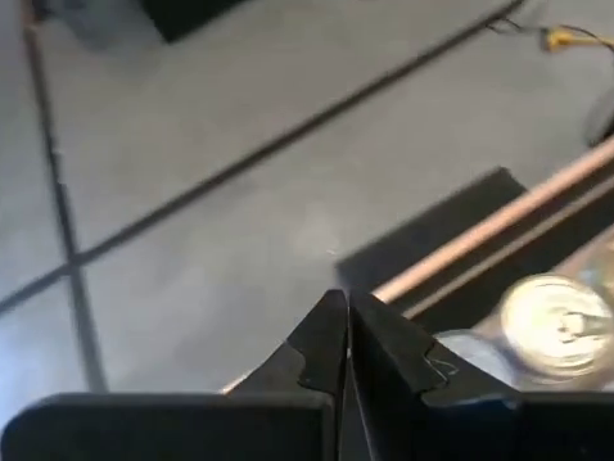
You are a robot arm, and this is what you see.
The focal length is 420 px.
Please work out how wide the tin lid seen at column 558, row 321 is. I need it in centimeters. Approximately 8.4 cm.
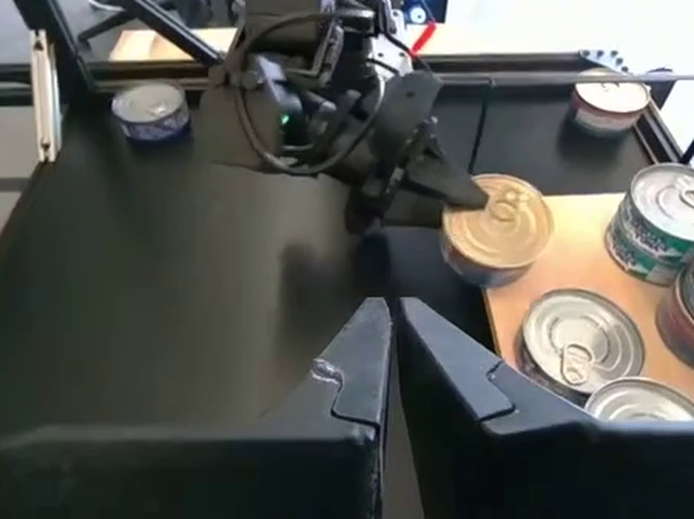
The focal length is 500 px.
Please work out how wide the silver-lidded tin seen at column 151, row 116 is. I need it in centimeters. Approximately 8.0 cm.
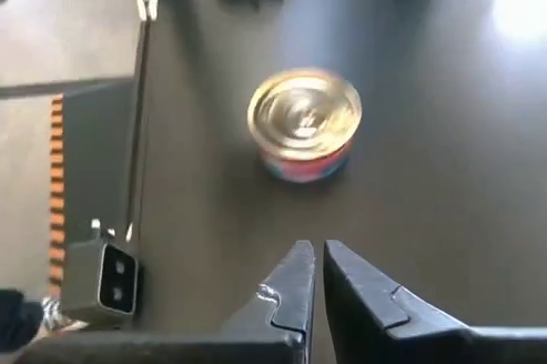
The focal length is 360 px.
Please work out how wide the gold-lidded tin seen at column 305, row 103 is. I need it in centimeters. Approximately 8.2 cm.
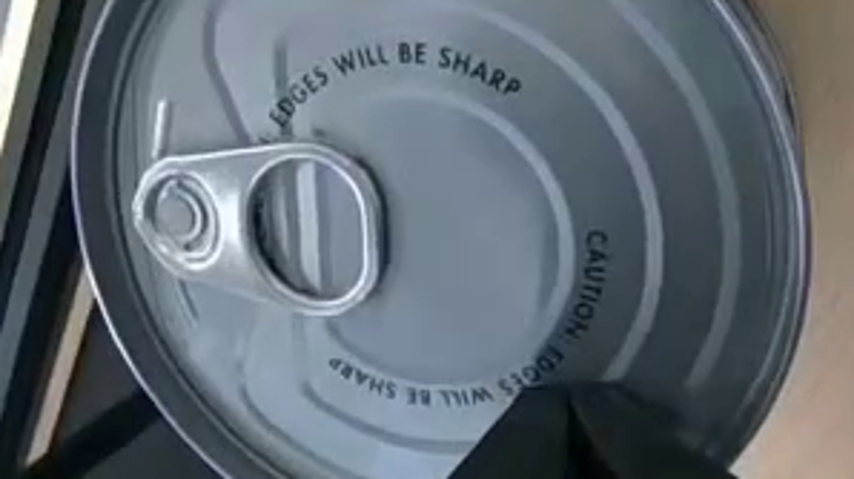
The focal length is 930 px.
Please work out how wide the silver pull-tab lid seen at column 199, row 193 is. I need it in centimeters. Approximately 1.9 cm.
